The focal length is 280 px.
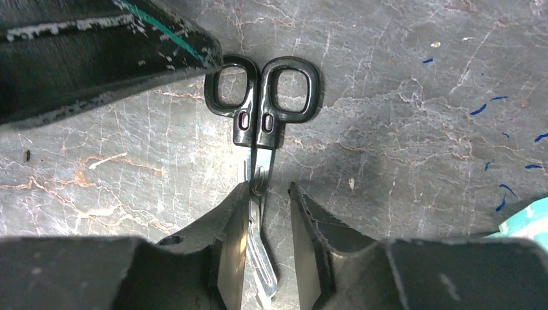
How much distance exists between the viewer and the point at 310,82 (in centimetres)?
13.8

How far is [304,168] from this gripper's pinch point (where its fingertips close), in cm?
2.1

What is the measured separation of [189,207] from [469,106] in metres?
0.159

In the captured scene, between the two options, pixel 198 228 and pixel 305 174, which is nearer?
pixel 198 228

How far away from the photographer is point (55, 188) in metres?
0.201

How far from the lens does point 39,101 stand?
0.268ft

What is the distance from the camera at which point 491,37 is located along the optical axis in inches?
4.68

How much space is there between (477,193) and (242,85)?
0.418 feet

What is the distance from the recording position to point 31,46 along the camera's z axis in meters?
0.078

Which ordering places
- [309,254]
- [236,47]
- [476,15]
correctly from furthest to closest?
[236,47] → [476,15] → [309,254]

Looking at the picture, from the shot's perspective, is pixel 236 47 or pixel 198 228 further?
pixel 236 47

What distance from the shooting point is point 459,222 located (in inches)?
5.31

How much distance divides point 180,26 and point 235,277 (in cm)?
8.9

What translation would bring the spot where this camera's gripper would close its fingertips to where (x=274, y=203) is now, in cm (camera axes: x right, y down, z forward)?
(0.3, 1.0, 0.9)

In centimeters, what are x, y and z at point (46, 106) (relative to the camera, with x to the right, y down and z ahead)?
(-6.8, -1.5, 8.3)

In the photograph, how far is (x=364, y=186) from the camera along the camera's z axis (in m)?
0.144

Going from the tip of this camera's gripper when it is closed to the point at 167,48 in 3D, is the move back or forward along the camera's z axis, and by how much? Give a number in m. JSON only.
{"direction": "back", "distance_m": 0.049}

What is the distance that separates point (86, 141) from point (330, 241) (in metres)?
0.182

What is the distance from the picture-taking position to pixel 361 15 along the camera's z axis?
130 mm

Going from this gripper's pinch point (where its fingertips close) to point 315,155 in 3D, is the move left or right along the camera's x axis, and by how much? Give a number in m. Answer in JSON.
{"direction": "right", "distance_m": 0.024}

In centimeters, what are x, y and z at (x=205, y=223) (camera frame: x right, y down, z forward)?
(-2.2, 2.2, 9.0)

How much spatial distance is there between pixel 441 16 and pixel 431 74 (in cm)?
2.5

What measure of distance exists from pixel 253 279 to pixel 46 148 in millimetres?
171

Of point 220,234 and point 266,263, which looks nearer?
point 220,234

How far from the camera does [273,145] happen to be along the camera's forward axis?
0.490ft

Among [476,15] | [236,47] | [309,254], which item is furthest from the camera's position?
[236,47]

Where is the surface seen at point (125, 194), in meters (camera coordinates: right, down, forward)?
(-0.098, 0.025, 0.185)
